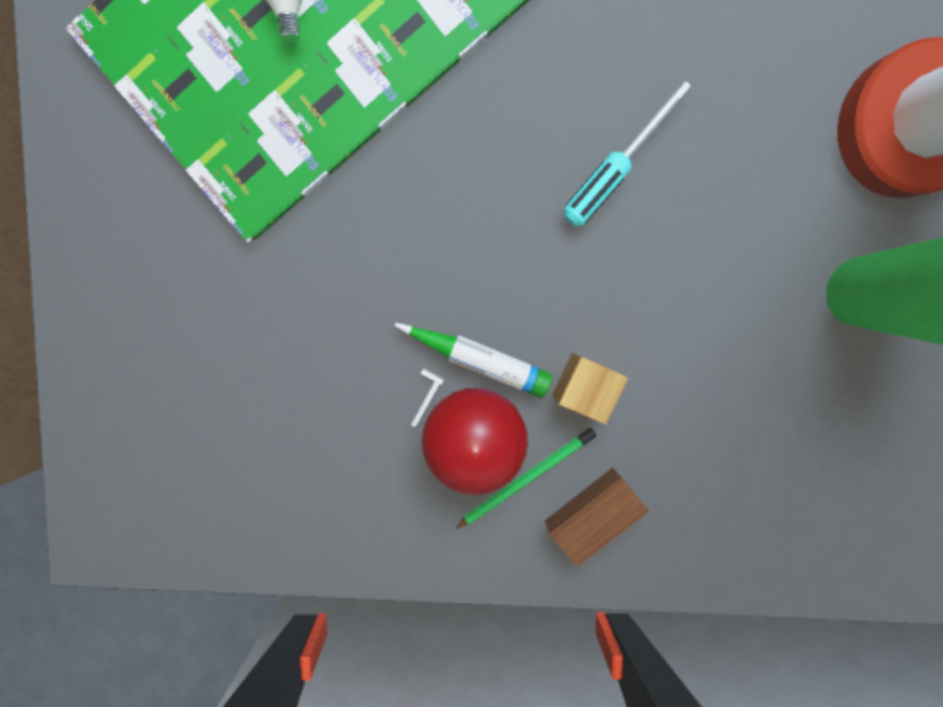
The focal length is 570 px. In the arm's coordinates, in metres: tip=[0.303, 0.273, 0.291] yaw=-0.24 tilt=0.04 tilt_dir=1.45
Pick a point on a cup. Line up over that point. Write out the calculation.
Cup: pixel (929, 291)
Spot straight below the gripper: (462, 433)
Error right in the picture ≈ 0.232 m
Error up in the picture ≈ 0.077 m
Picture right, in the arm's axes = (cos(yaw), sin(yaw)) = (cos(-0.24), sin(-0.24)) = (0.971, -0.238)
Picture up, in the arm's axes = (-sin(yaw), cos(yaw)) = (0.238, 0.971)
Move = error right × picture right + error up × picture up = 0.232 × (0.971, -0.238) + 0.077 × (0.238, 0.971) = (0.244, 0.020) m
New position = tip + move = (0.303, 0.273) + (0.244, 0.020) = (0.547, 0.293) m
Distance to move = √(0.244² + 0.020²) = 0.245 m
Lined up before the move (within 0.02 m)? 0.245 ≥ 0.02, so no
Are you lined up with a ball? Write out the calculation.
Ball: pixel (474, 441)
Spot straight below the gripper: (462, 433)
Error right in the picture ≈ 0.007 m
Error up in the picture ≈ -0.004 m
Picture right, in the arm's axes = (cos(yaw), sin(yaw)) = (cos(-0.24), sin(-0.24)) = (0.971, -0.238)
Picture up, in the arm's axes = (-sin(yaw), cos(yaw)) = (0.238, 0.971)
Move = error right × picture right + error up × picture up = 0.007 × (0.971, -0.238) + (-0.004) × (0.238, 0.971) = (0.006, -0.006) m
New position = tip + move = (0.303, 0.273) + (0.006, -0.006) = (0.309, 0.267) m
Distance to move = √(0.006² + (-0.006)²) = 0.008 m
Lined up (within 0.02 m)? 0.008 < 0.02, so yes
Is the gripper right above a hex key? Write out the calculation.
Hex key: pixel (429, 395)
Spot straight below the gripper: (462, 433)
Error right in the picture ≈ -0.022 m
Error up in the picture ≈ 0.011 m
Picture right, in the arm's axes = (cos(yaw), sin(yaw)) = (cos(-0.24), sin(-0.24)) = (0.971, -0.238)
Picture up, in the arm's axes = (-sin(yaw), cos(yaw)) = (0.238, 0.971)
Move = error right × picture right + error up × picture up = -0.022 × (0.971, -0.238) + 0.011 × (0.238, 0.971) = (-0.019, 0.016) m
New position = tip + move = (0.303, 0.273) + (-0.019, 0.016) = (0.284, 0.289) m
Distance to move = √((-0.019)² + 0.016²) = 0.025 m
Lined up (within 0.02 m)? 0.025 ≥ 0.02, so no
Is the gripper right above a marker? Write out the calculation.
Marker: pixel (484, 361)
Spot straight below the gripper: (462, 433)
Error right in the picture ≈ 0.015 m
Error up in the picture ≈ 0.036 m
Picture right, in the arm's axes = (cos(yaw), sin(yaw)) = (cos(-0.24), sin(-0.24)) = (0.971, -0.238)
Picture up, in the arm's axes = (-sin(yaw), cos(yaw)) = (0.238, 0.971)
Move = error right × picture right + error up × picture up = 0.015 × (0.971, -0.238) + 0.036 × (0.238, 0.971) = (0.023, 0.031) m
New position = tip + move = (0.303, 0.273) + (0.023, 0.031) = (0.326, 0.304) m
Distance to move = √(0.023² + 0.031²) = 0.039 m
Lined up (within 0.02 m)? 0.039 ≥ 0.02, so no
